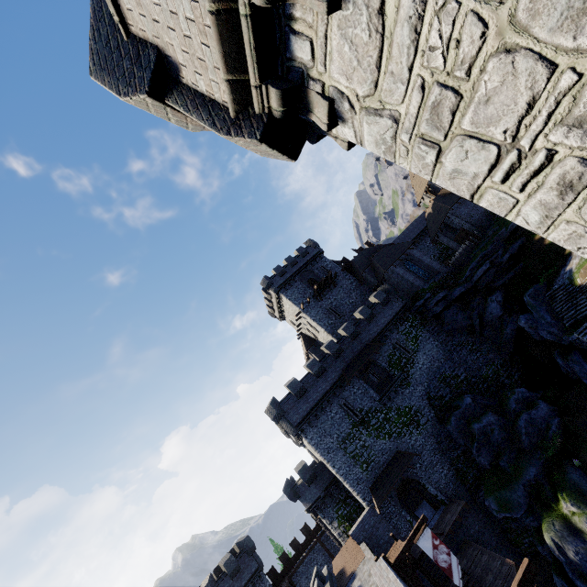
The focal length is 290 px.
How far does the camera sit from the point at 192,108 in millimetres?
4137

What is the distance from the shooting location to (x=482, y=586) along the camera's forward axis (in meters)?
19.6

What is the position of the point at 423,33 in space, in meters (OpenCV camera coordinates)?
(0.94, -1.89, 2.14)

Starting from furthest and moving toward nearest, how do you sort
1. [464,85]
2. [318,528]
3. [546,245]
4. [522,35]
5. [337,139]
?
[318,528]
[546,245]
[337,139]
[464,85]
[522,35]

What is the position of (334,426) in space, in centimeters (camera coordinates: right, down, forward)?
(414, 1353, 2977)

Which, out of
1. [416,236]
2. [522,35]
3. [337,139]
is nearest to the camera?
[522,35]

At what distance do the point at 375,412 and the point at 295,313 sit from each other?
63.7 ft

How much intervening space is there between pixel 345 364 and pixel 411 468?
1111 cm

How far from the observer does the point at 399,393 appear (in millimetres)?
30906

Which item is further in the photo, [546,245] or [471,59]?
[546,245]

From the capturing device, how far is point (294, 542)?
37.7m

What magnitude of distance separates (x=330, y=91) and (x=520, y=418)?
31.4 metres

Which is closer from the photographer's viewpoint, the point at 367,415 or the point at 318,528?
the point at 367,415

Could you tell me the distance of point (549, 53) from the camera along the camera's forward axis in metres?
1.76

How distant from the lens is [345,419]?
3006 centimetres

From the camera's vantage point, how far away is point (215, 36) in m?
3.04

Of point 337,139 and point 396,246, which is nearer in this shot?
point 337,139

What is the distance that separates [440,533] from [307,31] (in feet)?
104

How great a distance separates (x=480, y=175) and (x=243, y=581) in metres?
46.1

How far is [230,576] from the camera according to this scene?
3288cm

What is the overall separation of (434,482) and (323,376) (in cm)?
1376

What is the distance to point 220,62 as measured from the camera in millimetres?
3250

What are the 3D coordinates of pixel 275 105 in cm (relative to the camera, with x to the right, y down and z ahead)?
(-20, -214, 335)
